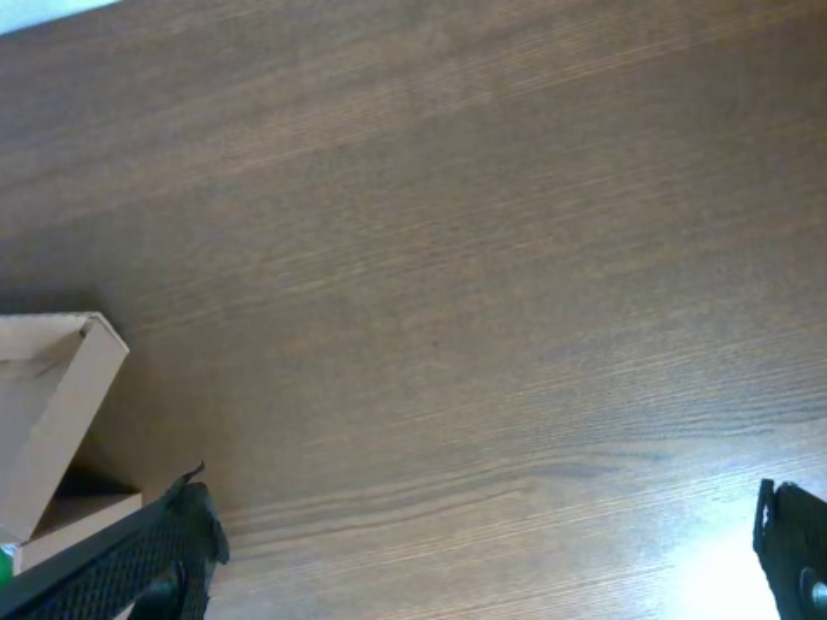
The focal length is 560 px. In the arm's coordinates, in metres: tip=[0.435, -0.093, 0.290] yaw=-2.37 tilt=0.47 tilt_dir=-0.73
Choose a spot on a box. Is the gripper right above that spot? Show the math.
Box: pixel (33, 362)
Where the gripper would land: (507, 373)
Offset right in the picture: about -0.341 m
Offset up in the picture: about 0.004 m
Picture right, in the arm's axes = (cos(yaw), sin(yaw)) = (cos(-2.37), sin(-2.37)) = (-0.717, -0.697)
Picture up, in the arm's axes = (-sin(yaw), cos(yaw)) = (0.697, -0.717)
Move = offset right * picture right + offset up * picture up = -0.341 * (-0.717, -0.697) + 0.004 * (0.697, -0.717) = (0.247, 0.235) m
New position = tip + move = (0.435, -0.093) + (0.247, 0.235) = (0.682, 0.142) m
Distance to move = sqrt(0.247^2 + 0.235^2) = 0.341 m
Lined up (within 0.02 m)? 0.341 >= 0.02, so no
